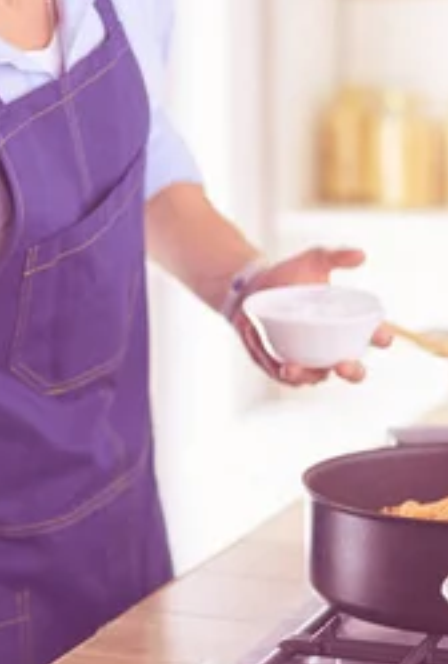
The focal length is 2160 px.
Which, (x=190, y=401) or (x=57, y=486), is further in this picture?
(x=190, y=401)

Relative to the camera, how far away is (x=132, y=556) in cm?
231

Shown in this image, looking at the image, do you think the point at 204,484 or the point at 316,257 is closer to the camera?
the point at 316,257

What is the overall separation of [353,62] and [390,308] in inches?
22.8

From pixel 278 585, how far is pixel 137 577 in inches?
8.8

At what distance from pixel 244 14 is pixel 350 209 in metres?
0.51

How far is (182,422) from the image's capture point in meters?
4.59

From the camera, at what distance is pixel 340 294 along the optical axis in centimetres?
227

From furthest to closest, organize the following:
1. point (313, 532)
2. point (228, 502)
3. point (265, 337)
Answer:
point (228, 502), point (265, 337), point (313, 532)

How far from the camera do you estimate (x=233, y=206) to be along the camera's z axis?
14.8 feet

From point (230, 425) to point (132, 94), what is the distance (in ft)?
7.53

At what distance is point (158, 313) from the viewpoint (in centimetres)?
451

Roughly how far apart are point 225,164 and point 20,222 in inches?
94.3

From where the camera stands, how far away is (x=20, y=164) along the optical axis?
2116 millimetres

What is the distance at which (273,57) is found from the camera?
15.1 feet

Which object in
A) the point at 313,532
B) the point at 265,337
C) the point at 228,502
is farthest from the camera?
the point at 228,502

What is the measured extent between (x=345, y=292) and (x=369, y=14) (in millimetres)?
2708

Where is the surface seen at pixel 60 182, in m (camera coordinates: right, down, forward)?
(-0.17, -0.15, 2.17)

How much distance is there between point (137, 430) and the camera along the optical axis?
2.38 m

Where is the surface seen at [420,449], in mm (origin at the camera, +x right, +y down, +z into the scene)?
(187, 112, 2081)

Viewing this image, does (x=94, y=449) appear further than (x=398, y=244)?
No

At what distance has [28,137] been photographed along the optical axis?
84.0 inches

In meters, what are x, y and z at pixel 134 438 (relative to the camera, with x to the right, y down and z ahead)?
(-0.10, 0.12, 2.37)
